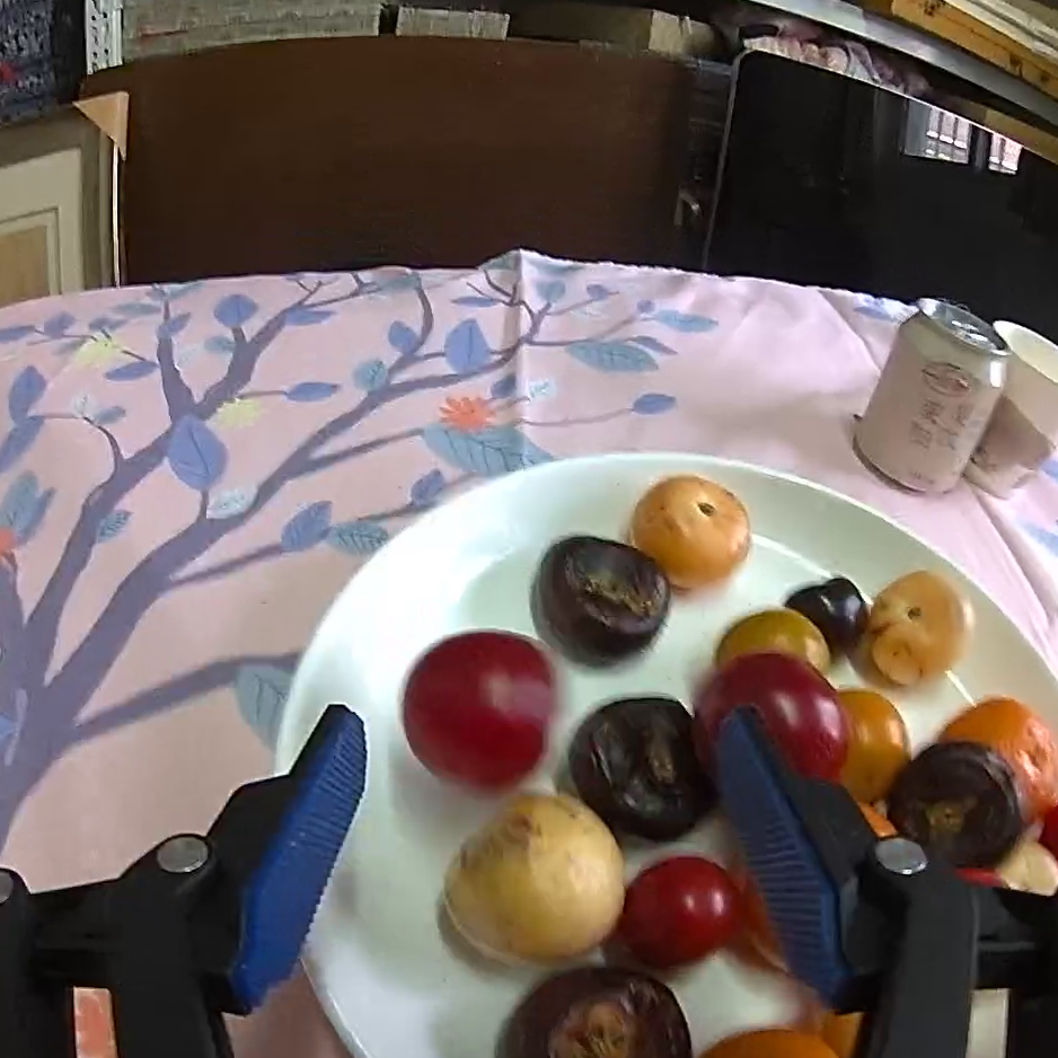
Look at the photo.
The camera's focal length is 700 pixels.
If a robot that mixes up left and right were told to grab the one on the left in this view, which of the brownish round fruit at (x=691, y=523) or the paper cup would it grab?
Options: the paper cup | the brownish round fruit
the paper cup
Does moving the red tomato at (x=478, y=702) rightward, as the camera sees it, eat into the gap between it and the paper cup?
Options: yes | no
yes
Reading the image from its top edge downward, does the red tomato at (x=478, y=702) come before the paper cup?
Options: yes | no
no
To slide the brownish round fruit at (x=691, y=523) away from the red tomato at (x=478, y=702), which way do I push it, left or right, from the camera's view?
Options: right | left
right
